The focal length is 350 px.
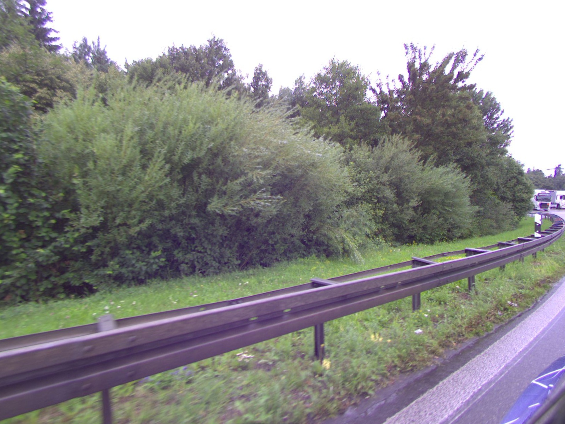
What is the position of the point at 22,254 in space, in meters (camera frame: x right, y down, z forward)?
(-4.53, 0.71, 5.87)

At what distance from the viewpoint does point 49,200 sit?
7167 millimetres

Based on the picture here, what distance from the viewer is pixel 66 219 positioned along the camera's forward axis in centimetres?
689

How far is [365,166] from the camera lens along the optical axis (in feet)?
48.7

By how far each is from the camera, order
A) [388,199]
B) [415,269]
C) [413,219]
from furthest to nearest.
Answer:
[413,219], [388,199], [415,269]

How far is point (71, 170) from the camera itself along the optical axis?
6.83 meters

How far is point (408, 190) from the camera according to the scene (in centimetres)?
1491

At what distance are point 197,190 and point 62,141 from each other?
2790 mm

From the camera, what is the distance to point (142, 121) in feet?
22.6

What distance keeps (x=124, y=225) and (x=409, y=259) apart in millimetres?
7219

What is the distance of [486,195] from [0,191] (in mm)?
27743

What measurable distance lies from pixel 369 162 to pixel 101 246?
1140cm

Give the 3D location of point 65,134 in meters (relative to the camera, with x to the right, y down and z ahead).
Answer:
(-4.19, -1.44, 6.52)

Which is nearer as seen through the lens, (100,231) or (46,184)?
(46,184)

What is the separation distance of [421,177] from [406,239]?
9.46 ft

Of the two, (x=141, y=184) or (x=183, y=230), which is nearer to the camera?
(x=141, y=184)

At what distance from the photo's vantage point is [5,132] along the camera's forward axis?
5600 mm

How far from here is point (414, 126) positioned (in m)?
20.2

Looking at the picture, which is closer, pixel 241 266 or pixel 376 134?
pixel 241 266

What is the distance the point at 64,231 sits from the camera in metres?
6.85

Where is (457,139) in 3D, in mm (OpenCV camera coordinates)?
(10392, -4185, 21572)

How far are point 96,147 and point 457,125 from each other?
20096mm

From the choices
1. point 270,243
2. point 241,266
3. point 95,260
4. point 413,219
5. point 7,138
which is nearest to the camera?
point 7,138
